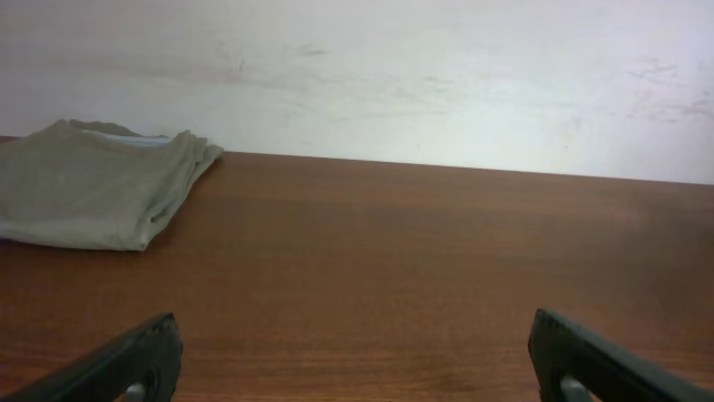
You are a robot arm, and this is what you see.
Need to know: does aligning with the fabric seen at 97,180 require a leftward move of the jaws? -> yes
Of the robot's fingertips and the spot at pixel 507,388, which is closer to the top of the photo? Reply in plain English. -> The robot's fingertips are nearer the top of the photo than the spot at pixel 507,388.
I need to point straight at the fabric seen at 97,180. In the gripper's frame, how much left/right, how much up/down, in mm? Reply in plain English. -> You'd move 305 mm to the left and 90 mm down.
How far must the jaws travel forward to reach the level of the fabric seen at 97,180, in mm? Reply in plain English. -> 315 mm in the pointing direction.
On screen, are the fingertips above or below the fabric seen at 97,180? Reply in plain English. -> In the image, the fingertips are below the fabric seen at 97,180.
